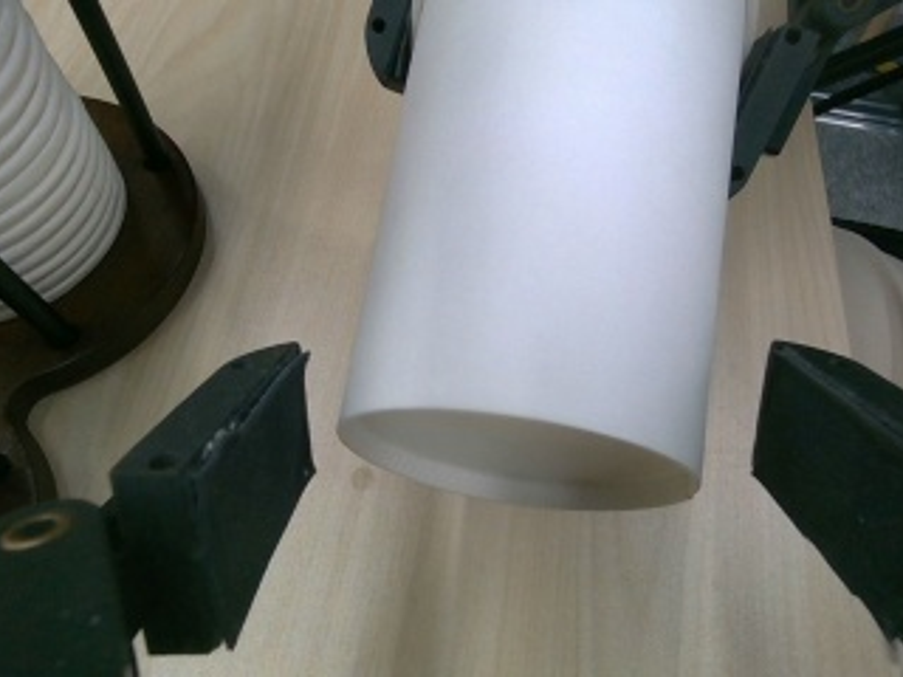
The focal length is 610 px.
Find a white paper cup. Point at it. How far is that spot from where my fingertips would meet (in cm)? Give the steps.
Where the fingertips would meet: at (527, 379), depth ≈ 11.4 cm
White paper cup: at (526, 393), depth ≈ 7.5 cm
Forward = object depth - fingertip depth = 7.5 - 11.4 = -3.9 cm
Right of the fingertips ≈ -0.3 cm
Down from the fingertips ≈ -0.1 cm
Distance = √(forward² + right² + down²) = √((-3.9)² + (-0.3)² + (-0.1)²) = 3.9 cm
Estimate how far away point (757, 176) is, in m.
0.237
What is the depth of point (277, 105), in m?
0.227
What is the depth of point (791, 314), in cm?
20.8
